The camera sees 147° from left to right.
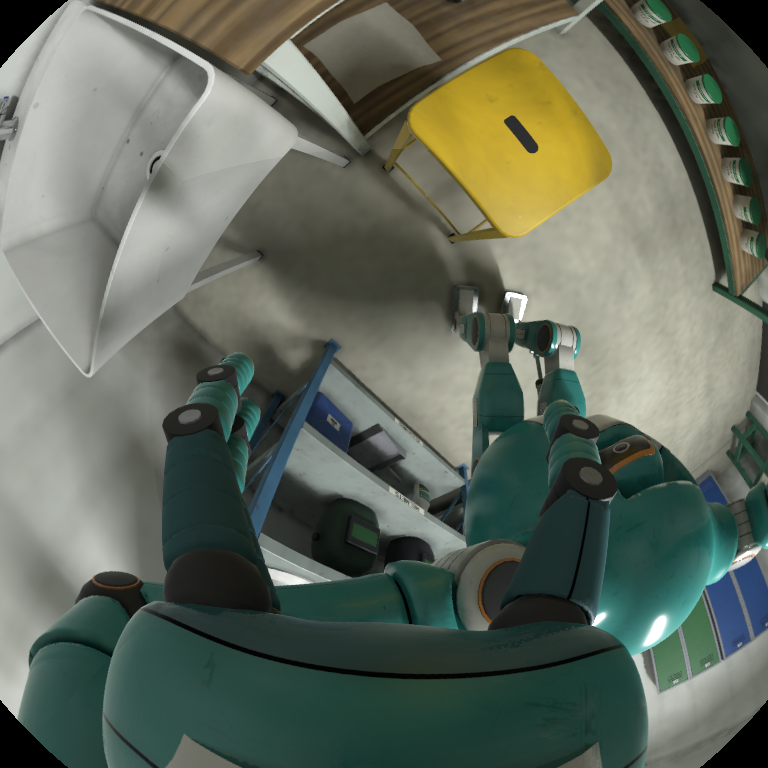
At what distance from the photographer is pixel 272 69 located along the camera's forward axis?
0.646ft

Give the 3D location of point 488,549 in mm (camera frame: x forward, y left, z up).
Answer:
(223, -91, -144)

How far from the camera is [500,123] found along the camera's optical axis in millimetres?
305

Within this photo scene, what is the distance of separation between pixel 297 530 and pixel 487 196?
129.0 centimetres

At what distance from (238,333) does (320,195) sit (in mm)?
721

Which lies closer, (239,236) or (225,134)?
(225,134)

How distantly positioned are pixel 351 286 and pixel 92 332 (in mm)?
904

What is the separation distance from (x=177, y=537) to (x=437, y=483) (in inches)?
62.74

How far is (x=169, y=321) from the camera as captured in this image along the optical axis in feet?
3.77

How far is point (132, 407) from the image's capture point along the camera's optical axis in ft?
2.72

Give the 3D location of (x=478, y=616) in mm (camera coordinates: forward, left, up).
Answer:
(181, -75, -186)

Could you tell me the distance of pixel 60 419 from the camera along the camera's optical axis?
1.838 ft

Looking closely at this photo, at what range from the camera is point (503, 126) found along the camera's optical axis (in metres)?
0.31

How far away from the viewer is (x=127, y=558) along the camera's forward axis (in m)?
0.55

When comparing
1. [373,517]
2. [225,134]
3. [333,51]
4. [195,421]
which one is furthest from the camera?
[373,517]

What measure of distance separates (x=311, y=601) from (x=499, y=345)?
66.6 centimetres

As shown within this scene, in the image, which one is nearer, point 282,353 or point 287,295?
point 287,295

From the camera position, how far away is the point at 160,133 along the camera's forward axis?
1.215 ft

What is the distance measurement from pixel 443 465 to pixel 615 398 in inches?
40.55

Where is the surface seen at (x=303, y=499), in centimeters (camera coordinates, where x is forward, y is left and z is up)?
(105.5, 30.6, -43.9)

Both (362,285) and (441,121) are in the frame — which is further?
(362,285)

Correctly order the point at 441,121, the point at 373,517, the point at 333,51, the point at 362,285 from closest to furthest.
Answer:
1. the point at 441,121
2. the point at 333,51
3. the point at 373,517
4. the point at 362,285

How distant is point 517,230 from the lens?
0.40 m
